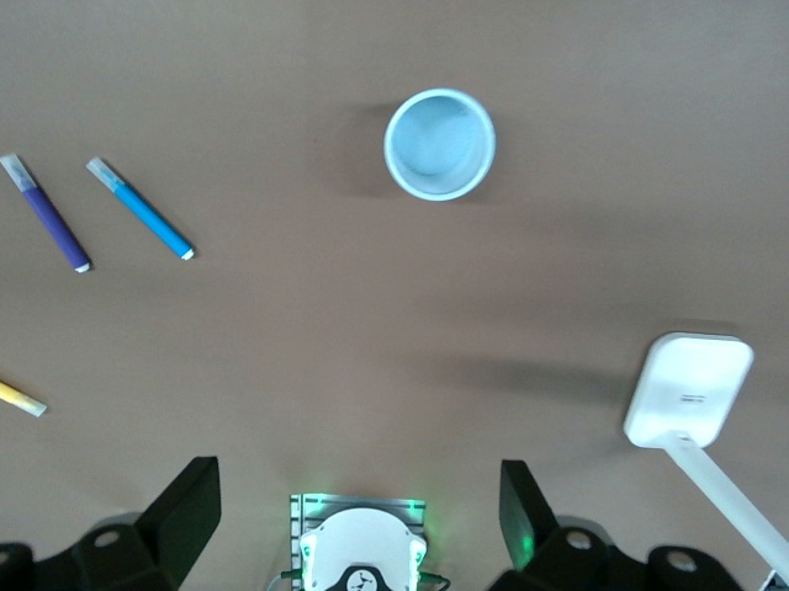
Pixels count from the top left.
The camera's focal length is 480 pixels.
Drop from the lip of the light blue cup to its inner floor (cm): 8.9
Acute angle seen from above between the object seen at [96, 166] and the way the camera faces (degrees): 40
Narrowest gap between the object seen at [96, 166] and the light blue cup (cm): 24.3
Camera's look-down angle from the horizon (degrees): 66
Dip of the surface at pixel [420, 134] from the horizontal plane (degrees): 0
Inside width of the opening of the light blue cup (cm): 8.3
